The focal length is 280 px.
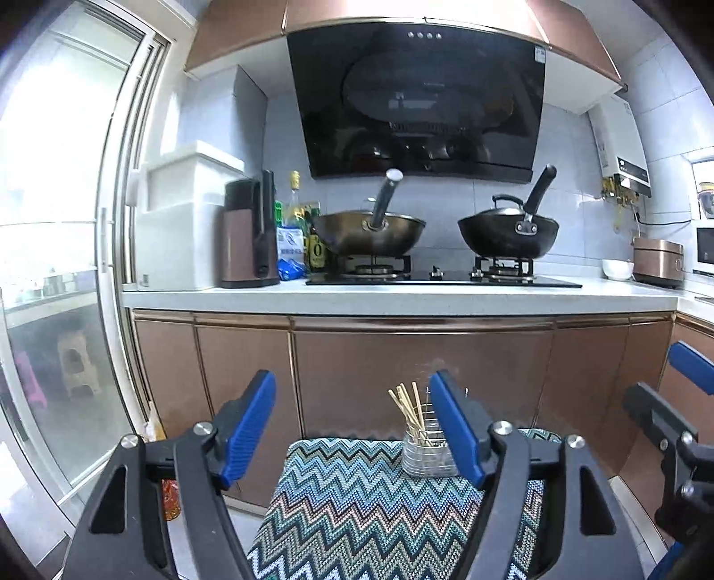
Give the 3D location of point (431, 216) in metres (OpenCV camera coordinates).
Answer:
(0.307, -0.331, 1.019)

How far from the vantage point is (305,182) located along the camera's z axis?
3.465 ft

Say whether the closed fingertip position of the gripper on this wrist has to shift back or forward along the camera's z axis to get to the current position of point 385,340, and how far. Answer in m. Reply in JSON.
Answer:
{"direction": "forward", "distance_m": 0.394}

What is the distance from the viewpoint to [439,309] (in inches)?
19.44

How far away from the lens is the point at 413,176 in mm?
997

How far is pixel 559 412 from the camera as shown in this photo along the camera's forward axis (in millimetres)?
507

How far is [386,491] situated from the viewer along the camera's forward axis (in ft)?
1.34

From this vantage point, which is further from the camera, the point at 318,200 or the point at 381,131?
the point at 318,200

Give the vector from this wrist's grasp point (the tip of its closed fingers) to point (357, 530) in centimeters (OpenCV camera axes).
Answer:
(0.6, 33.1, 19.0)

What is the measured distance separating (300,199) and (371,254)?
507mm

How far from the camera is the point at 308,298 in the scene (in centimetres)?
52.3

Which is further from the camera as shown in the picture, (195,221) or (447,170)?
(447,170)

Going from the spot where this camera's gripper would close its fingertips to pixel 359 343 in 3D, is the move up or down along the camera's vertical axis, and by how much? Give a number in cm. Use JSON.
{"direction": "down", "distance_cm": 4.9}

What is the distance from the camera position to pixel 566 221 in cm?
92.4

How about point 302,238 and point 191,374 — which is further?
point 302,238

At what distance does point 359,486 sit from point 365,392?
20.0 cm

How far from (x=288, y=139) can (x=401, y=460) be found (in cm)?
122.7

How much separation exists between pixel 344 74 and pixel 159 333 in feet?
3.13

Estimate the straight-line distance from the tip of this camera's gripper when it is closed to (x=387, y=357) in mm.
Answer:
413

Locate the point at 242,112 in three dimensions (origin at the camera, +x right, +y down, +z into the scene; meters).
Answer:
(-0.427, -0.724, 0.807)

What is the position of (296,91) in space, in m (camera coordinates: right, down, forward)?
(-0.195, -0.716, 0.722)

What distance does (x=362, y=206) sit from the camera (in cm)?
104.6

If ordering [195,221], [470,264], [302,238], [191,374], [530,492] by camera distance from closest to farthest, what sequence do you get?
[530,492]
[195,221]
[191,374]
[302,238]
[470,264]

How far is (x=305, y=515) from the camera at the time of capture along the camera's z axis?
1.147 feet

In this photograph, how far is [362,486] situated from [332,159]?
1026mm

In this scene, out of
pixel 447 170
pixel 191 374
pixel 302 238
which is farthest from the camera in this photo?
pixel 447 170

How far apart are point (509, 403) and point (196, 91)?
4.799ft
